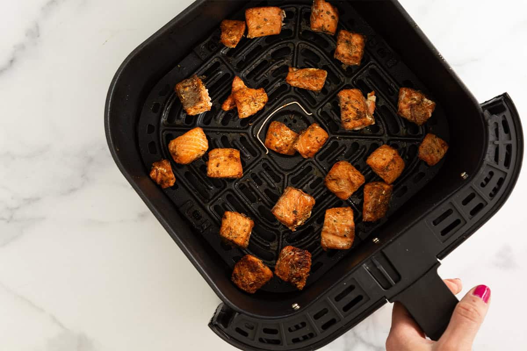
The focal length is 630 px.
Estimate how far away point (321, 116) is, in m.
0.557
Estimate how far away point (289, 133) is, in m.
0.547
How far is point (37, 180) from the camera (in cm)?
57.7
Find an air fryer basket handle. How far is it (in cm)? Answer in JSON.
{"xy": [429, 303], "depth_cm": 48.1}
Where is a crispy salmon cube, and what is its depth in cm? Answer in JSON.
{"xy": [293, 208], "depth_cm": 53.4}
